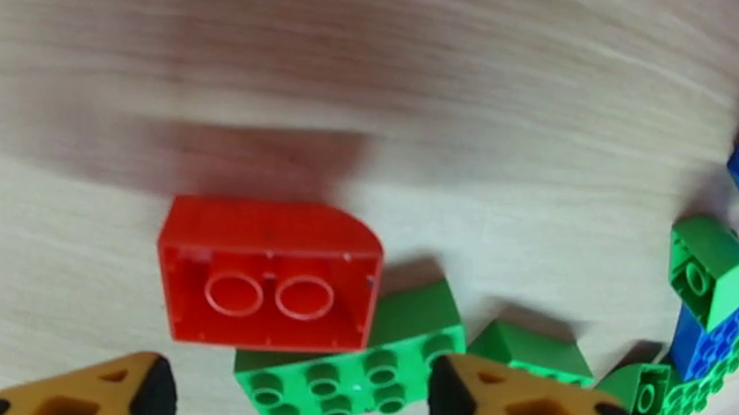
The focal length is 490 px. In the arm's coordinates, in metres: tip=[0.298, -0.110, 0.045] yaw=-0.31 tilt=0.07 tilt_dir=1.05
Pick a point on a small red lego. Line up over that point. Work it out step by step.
Small red lego: at (259, 274)
Going straight down, the gripper lands at: (306, 318)
Gap right in the image ~ -0.011 m
Gap up in the image ~ 0.013 m
Image right, in the arm's axes = (cos(yaw), sin(yaw)) = (cos(-0.31), sin(-0.31)) = (0.952, -0.305)
Image up, in the arm's axes = (-sin(yaw), cos(yaw)) = (0.305, 0.952)
Move = gap right * image right + gap up * image up = -0.011 * (0.952, -0.305) + 0.013 * (0.305, 0.952) = (-0.007, 0.016) m
Target = tip + move = (0.298, -0.110) + (-0.007, 0.016) = (0.291, -0.094) m
Distance to move = sqrt((-0.007)**2 + 0.016**2) = 0.017 m
Lined up before moving (within 0.02 m)? 0.017 < 0.02, so yes
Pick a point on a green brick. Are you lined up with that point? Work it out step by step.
Green brick: at (295, 388)
Going straight down, the gripper lands at: (306, 318)
Gap right in the image ~ -0.003 m
Gap up in the image ~ -0.031 m
Image right, in the arm's axes = (cos(yaw), sin(yaw)) = (cos(-0.31), sin(-0.31)) = (0.952, -0.305)
Image up, in the arm's axes = (-sin(yaw), cos(yaw)) = (0.305, 0.952)
Move = gap right * image right + gap up * image up = -0.003 * (0.952, -0.305) + (-0.031) * (0.305, 0.952) = (-0.012, -0.029) m
Target = tip + move = (0.298, -0.110) + (-0.012, -0.029) = (0.286, -0.139) m
Distance to move = sqrt((-0.012)**2 + (-0.029)**2) = 0.031 m
Lined up (within 0.02 m)? 0.031 >= 0.02, so no
